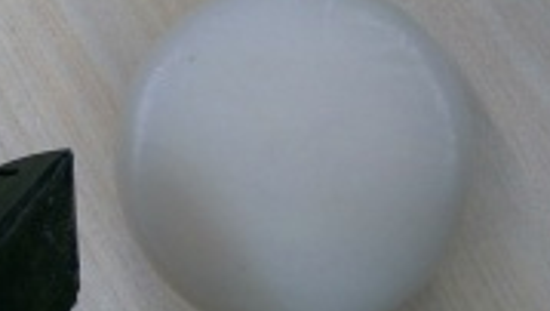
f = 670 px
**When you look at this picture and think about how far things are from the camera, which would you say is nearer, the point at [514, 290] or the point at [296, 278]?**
It's the point at [296, 278].

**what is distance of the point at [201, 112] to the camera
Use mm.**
Estimated at 115 millimeters.

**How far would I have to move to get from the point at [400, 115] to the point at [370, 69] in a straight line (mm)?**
Straight line: 10 millimeters.

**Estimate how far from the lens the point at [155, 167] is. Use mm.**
It's about 115 millimeters away.

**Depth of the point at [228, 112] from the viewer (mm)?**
Roughly 115 millimeters from the viewpoint.

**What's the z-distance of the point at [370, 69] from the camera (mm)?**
116 millimeters.

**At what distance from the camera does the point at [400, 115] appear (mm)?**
116 millimeters.

